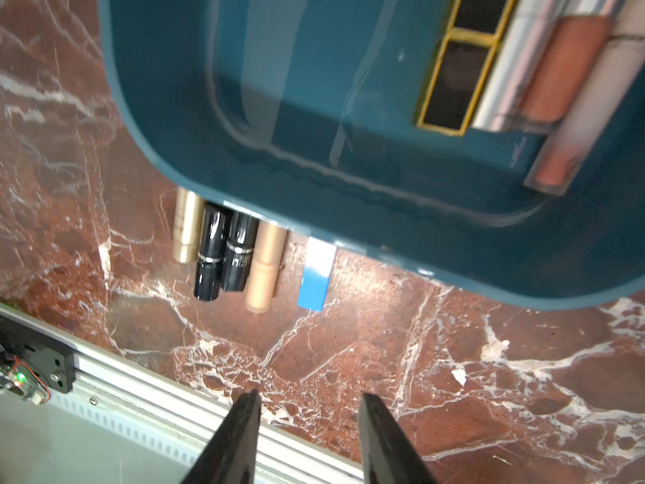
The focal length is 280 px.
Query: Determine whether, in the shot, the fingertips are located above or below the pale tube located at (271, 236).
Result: below
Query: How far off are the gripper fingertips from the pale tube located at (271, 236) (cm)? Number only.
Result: 11.3
